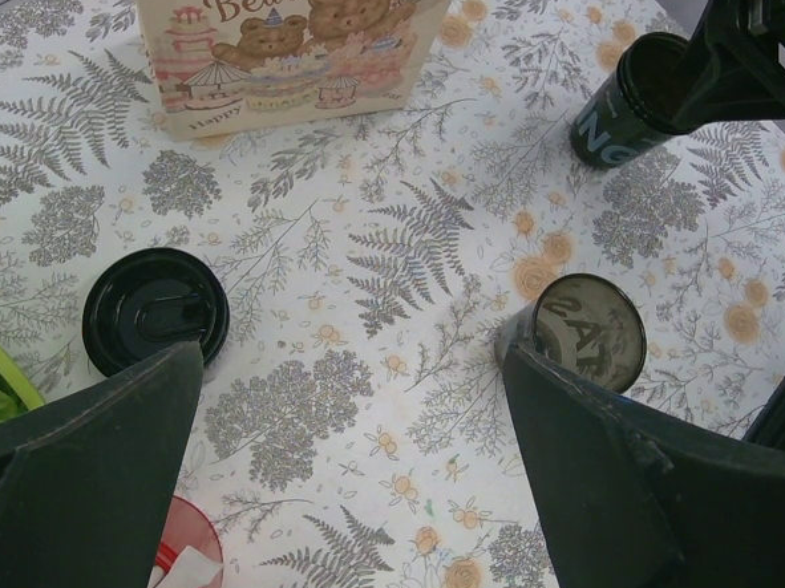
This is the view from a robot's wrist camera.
The lateral move that lines the hand up with the green bowl @ column 12, row 376 is 19.4 centimetres left.
Centering the tool tip on the dark cup @ column 626, row 120 calls for a sideways translation of 22.2 centimetres right.
The arm's lateral step to align the jaws with the lid @ column 157, row 299 is 13.7 centimetres left.
